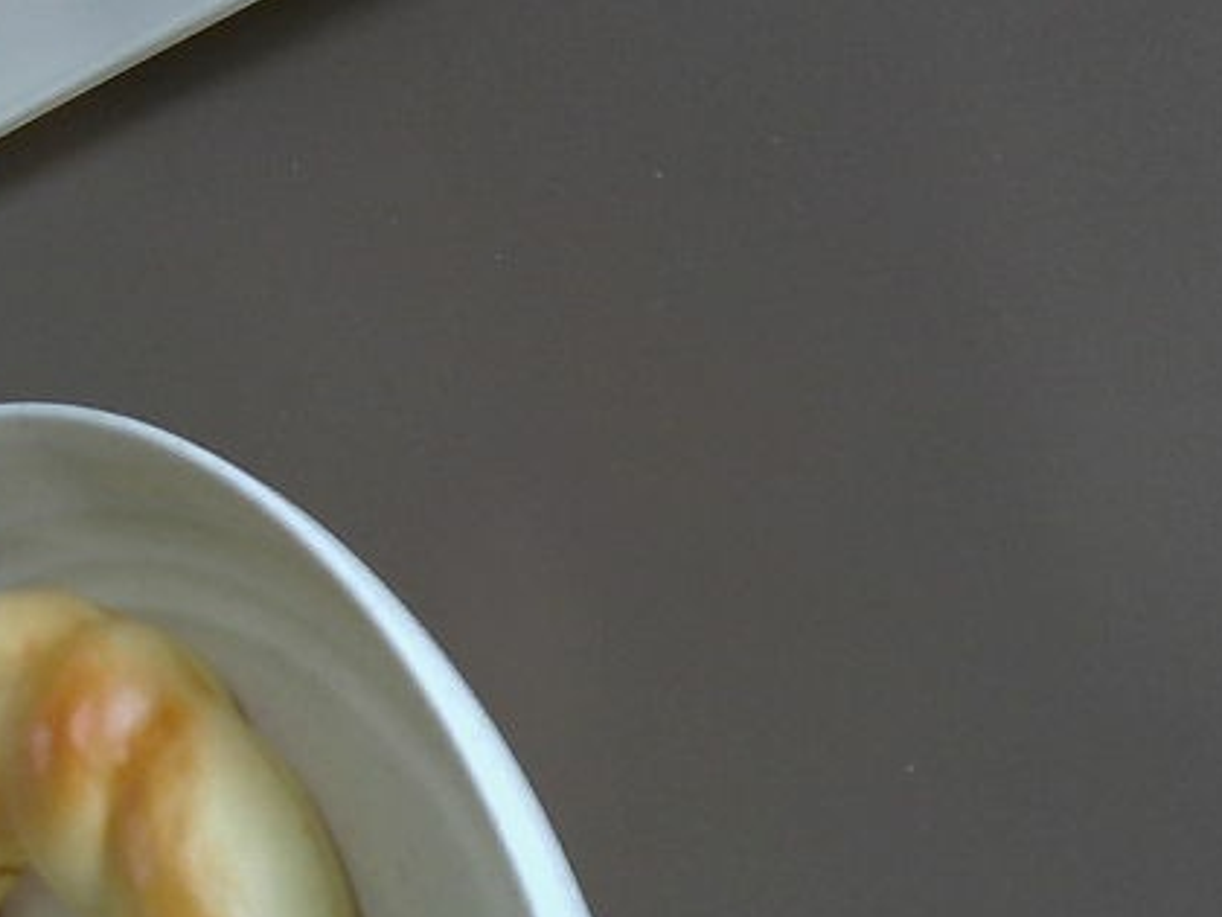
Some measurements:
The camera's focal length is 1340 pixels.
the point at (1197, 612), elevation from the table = 0 mm
